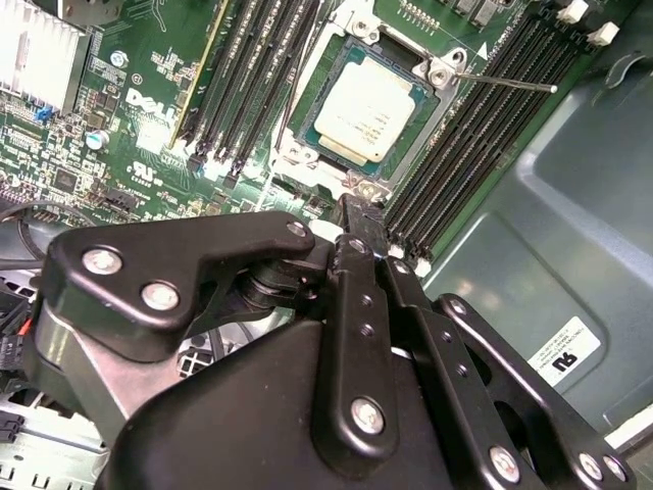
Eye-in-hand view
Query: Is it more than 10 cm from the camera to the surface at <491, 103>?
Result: Yes.
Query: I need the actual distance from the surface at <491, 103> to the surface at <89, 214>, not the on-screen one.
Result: In the real scene, the surface at <491, 103> and the surface at <89, 214> are separated by 23.9 cm, point to point.
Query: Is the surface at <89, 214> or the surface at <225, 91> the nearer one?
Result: Of the surface at <225, 91> and the surface at <89, 214>, the one nearer the lens is the surface at <225, 91>.
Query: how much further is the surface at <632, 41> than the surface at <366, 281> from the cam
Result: The depth gap between the surface at <366, 281> and the farther surface at <632, 41> is 8.8 cm.
